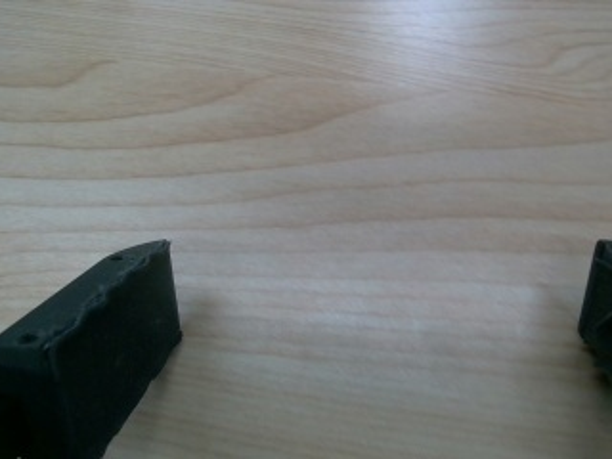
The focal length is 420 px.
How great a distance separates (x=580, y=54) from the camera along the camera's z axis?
0.432ft

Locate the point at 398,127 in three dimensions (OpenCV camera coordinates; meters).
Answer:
(0.028, -0.031, 0.124)

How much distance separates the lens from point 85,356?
6.4 cm

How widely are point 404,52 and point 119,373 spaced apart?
0.410ft

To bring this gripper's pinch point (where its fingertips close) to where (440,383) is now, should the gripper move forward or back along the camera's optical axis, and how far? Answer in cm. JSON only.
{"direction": "back", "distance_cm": 2.1}

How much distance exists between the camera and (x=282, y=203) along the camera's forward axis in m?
0.115

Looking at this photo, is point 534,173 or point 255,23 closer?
point 534,173

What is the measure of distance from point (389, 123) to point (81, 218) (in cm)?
9.1

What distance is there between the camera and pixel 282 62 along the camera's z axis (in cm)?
14.0

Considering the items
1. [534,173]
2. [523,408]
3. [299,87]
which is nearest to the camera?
[523,408]

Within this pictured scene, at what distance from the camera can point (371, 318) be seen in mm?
99

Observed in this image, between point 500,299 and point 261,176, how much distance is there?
7.1cm

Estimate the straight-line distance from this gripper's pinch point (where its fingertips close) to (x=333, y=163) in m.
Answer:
0.029

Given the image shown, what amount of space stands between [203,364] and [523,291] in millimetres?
78

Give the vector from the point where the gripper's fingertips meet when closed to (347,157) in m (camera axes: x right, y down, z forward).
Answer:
(-0.007, -0.027, 0.009)

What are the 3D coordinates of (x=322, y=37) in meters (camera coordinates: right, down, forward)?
(0.006, -0.067, 0.144)

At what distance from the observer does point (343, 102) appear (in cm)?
13.0

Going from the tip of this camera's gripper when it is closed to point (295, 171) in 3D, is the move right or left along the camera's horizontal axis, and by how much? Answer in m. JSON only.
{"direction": "left", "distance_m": 0.022}

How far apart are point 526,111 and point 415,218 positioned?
0.053 meters

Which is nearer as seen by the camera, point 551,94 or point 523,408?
point 523,408

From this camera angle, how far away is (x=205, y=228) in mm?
114

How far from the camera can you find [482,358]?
0.301ft

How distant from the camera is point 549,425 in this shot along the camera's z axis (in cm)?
8.4

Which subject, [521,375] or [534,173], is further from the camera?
[534,173]

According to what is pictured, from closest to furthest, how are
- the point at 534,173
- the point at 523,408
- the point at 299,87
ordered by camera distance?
1. the point at 523,408
2. the point at 534,173
3. the point at 299,87

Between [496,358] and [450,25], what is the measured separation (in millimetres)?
114

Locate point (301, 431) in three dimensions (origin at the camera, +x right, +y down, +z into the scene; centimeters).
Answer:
(-0.1, 4.3, 8.9)
